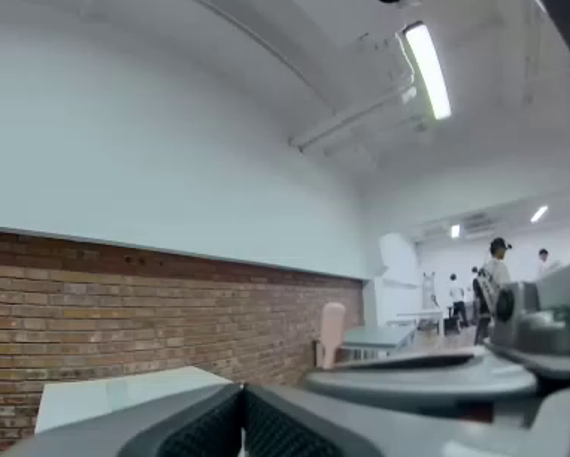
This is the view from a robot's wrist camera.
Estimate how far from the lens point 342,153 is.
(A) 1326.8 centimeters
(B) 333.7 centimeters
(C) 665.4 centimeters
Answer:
B
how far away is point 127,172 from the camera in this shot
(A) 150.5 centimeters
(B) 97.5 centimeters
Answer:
B
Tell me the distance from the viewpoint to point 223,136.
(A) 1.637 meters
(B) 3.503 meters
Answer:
A
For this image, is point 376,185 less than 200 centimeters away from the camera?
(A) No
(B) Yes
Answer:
A
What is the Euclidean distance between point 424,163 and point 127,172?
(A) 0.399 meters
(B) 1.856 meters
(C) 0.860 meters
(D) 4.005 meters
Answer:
D
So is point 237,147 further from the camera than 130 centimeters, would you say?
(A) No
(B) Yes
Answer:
B
